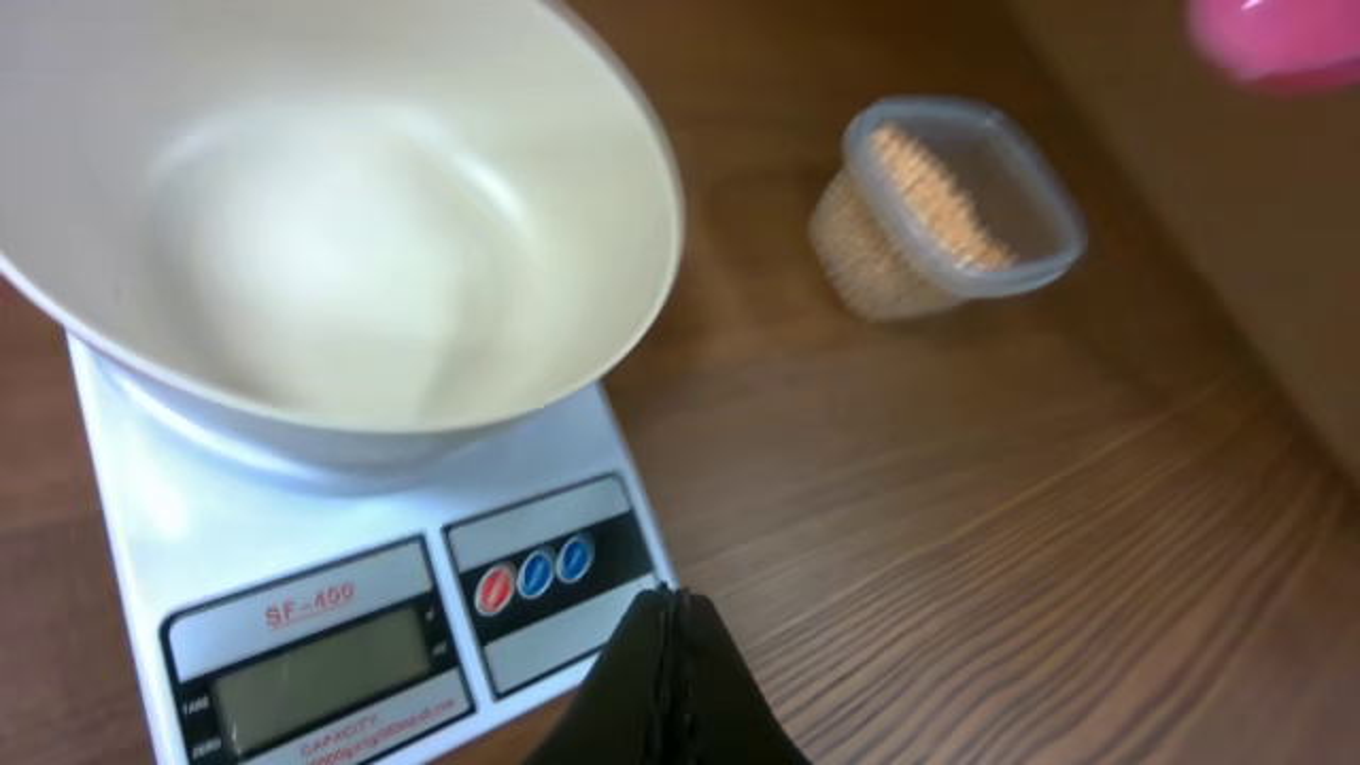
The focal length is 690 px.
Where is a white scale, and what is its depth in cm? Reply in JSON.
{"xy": [362, 623], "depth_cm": 19.5}
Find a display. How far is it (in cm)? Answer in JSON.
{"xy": [324, 676], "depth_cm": 18.6}
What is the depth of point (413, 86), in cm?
23.5
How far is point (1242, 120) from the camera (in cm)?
64.9
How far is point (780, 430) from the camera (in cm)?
32.9
